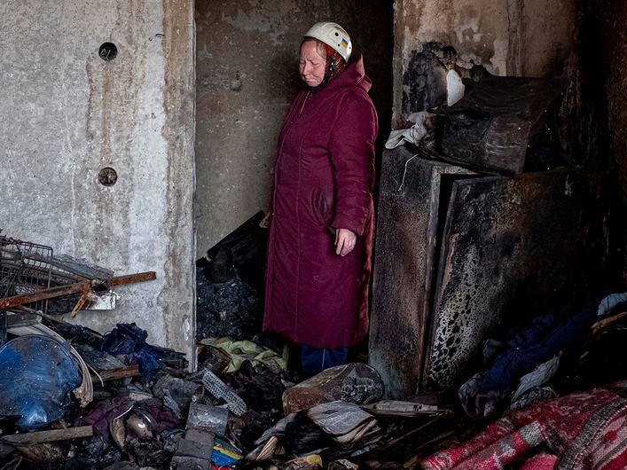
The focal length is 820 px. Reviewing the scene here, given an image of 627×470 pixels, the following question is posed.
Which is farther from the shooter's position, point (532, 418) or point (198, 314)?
point (198, 314)

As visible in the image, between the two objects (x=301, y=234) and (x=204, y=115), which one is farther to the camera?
(x=204, y=115)

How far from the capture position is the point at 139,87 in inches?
179

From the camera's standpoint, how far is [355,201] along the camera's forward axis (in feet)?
14.8

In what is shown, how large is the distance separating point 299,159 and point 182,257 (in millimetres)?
893

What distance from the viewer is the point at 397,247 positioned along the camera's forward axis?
4.41m

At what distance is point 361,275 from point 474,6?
1.65 meters

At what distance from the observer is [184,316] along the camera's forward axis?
481cm

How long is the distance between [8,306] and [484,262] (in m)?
2.43

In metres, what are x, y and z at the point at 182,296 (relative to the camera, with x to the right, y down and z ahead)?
(-0.78, 0.37, 4.79)

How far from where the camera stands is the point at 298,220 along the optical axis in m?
4.76

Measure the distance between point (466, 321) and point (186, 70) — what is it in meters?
2.05

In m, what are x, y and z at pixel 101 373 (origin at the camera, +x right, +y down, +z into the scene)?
(-1.10, 0.72, 4.16)

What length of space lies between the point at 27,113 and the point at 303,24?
231 cm

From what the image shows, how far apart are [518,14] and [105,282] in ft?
9.00

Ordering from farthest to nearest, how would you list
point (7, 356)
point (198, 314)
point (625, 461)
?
point (198, 314) → point (7, 356) → point (625, 461)

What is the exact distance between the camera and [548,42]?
476 cm

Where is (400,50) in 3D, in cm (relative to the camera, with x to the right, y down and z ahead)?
(49, -105, 474)

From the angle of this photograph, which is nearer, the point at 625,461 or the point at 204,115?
the point at 625,461

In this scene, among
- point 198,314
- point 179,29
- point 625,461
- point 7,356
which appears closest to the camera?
point 625,461

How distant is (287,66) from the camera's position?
19.5 ft

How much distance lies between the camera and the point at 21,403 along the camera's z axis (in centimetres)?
376

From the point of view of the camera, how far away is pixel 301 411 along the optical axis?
439 cm
